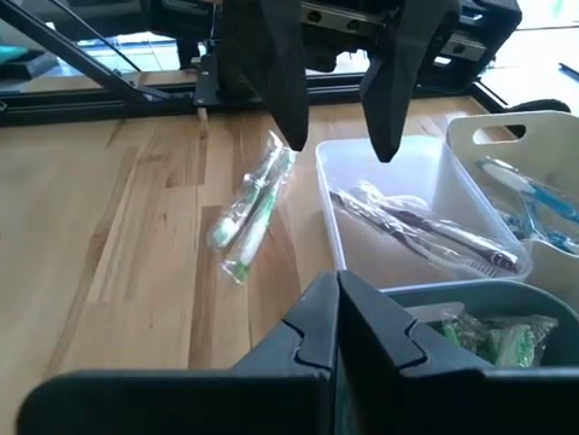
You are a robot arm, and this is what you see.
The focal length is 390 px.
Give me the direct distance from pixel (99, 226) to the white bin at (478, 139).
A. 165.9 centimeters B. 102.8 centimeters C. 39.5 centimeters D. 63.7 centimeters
C
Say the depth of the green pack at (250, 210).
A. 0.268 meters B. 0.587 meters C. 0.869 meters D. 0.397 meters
D
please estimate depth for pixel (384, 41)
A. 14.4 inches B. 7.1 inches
B
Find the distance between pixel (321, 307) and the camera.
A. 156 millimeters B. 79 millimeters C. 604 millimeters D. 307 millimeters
B
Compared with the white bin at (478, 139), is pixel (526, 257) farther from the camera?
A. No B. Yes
A
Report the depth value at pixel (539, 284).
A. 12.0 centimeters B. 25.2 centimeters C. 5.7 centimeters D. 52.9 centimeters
B
